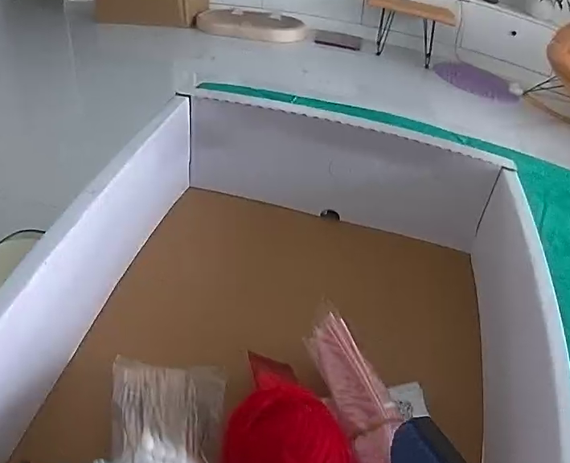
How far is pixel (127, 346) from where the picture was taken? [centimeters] Looks like 31.9 centimeters.
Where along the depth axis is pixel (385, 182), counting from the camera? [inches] Around 17.4 inches.
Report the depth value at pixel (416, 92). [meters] Roughly 2.194 meters from the viewpoint.
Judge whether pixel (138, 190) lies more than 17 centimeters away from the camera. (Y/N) Y
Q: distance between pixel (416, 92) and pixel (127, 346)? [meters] I get 2.141 meters.
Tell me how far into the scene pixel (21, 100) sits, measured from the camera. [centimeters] Close to 188.1 centimeters.
